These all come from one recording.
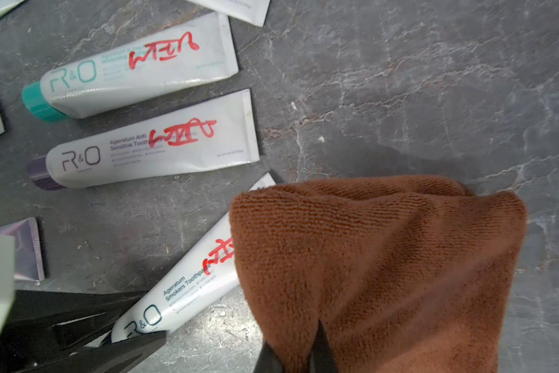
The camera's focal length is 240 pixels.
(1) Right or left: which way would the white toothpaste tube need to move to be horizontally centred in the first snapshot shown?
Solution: Right.
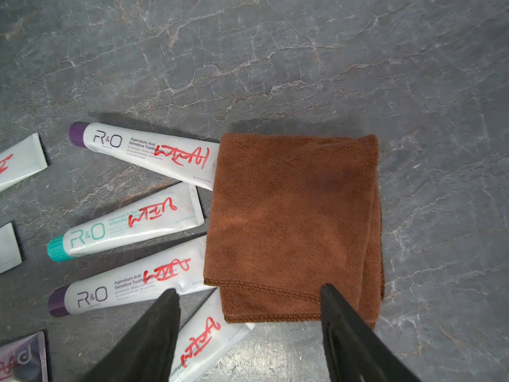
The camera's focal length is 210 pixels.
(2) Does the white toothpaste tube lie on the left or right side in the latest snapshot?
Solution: Left.
